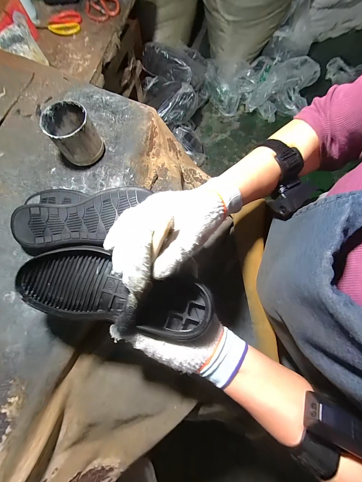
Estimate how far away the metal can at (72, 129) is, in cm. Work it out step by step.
Edge pixels: (49, 105), (97, 161)
Physical span ≈ 15.6 cm
Apparent span = √((97 − 49)² + (161 − 105)²) = 74 px
Focal length ≈ 200 px
Distance from the camera = focal length × physical span ÷ apparent span = 200 × 15.6 ÷ 74 = 42.2 cm
